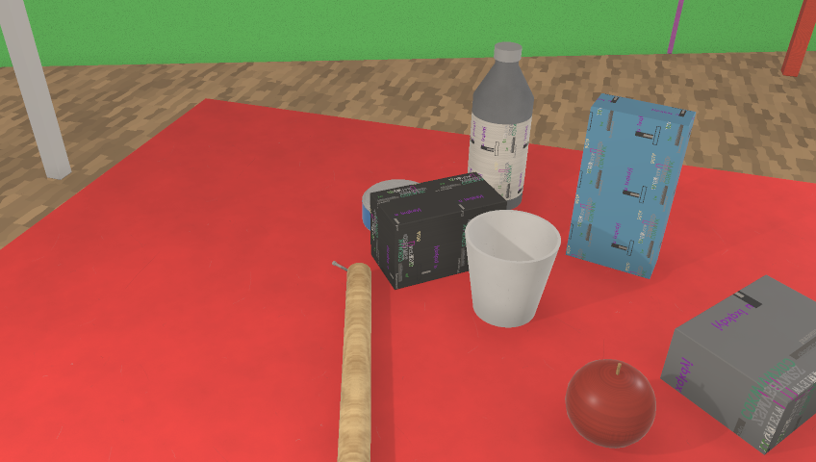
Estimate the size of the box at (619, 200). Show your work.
Actual span: about 17.9 cm
Endpoints: (603, 264), (645, 102)
Apparent span = sqrt((645 - 603)^2 + (264 - 102)^2) = 167 px
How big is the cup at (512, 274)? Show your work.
Actual span: about 11.3 cm
Endpoints: (512, 210), (512, 326)
Apparent span = 326 - 210 = 116 px
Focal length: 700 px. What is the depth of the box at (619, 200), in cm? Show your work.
Depth = focal length * actual span / apparent span = 700 * 17.9 / 167 = 75.0 cm
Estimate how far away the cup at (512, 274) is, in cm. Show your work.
Depth = focal length * actual span / apparent span = 700 * 11.3 / 116 = 68.2 cm
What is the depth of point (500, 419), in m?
0.580
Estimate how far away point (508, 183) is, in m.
0.830
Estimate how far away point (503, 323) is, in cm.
67.1
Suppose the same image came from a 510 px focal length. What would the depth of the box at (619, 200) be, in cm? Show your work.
Depth = focal length * actual span / apparent span = 510 * 17.9 / 167 = 54.7 cm
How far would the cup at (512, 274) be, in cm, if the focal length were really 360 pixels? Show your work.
Depth = focal length * actual span / apparent span = 360 * 11.3 / 116 = 35.1 cm
